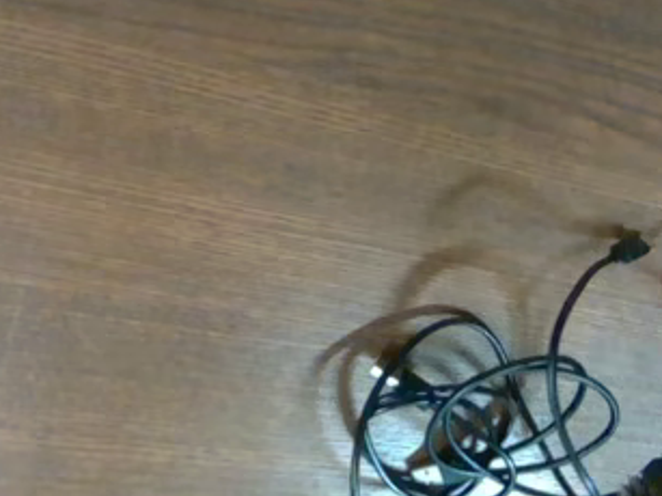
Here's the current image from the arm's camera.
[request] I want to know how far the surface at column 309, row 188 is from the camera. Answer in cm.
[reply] Approx. 28 centimeters
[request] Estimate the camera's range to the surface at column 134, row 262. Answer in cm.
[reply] Approx. 27 centimeters
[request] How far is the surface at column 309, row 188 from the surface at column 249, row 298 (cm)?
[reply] Approx. 5 centimeters
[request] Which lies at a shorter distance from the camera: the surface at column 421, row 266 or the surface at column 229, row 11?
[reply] The surface at column 229, row 11
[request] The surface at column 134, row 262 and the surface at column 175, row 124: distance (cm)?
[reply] Approx. 6 centimeters
